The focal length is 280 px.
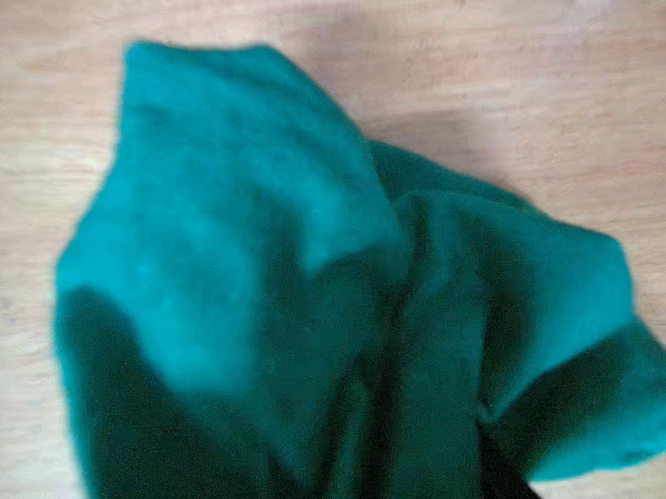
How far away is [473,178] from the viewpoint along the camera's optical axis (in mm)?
131

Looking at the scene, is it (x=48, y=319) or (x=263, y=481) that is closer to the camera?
(x=263, y=481)

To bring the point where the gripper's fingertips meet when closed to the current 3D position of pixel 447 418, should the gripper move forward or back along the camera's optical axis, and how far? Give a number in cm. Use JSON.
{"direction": "back", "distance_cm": 2.8}

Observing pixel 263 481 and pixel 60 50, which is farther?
pixel 60 50

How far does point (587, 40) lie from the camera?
13.4 cm

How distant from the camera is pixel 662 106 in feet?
0.430

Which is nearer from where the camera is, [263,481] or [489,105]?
[263,481]

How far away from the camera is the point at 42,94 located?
14.2 cm

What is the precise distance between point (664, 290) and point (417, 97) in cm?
15.0

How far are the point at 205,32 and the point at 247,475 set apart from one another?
0.172 metres

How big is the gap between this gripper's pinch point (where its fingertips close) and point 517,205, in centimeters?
11.4

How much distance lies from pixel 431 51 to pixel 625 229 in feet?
0.417

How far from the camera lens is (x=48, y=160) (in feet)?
0.459

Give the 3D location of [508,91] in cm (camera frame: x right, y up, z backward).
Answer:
(8.9, 7.5, -13.4)

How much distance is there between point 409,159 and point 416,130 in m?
0.016

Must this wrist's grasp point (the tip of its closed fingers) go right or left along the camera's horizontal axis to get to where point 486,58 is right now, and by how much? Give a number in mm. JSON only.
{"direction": "right", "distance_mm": 73}

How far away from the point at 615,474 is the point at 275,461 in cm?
16.4

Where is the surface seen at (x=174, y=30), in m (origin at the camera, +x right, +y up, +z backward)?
(-0.078, 0.101, -0.141)

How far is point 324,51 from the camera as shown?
0.453 ft

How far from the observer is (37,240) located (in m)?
0.138

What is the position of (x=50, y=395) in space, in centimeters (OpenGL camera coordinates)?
(-12.6, -6.1, -13.4)

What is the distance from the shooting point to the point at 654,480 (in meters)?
0.122

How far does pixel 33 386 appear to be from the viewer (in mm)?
135

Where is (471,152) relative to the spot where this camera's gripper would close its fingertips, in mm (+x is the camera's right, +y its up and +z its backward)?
(64, 94, -38)
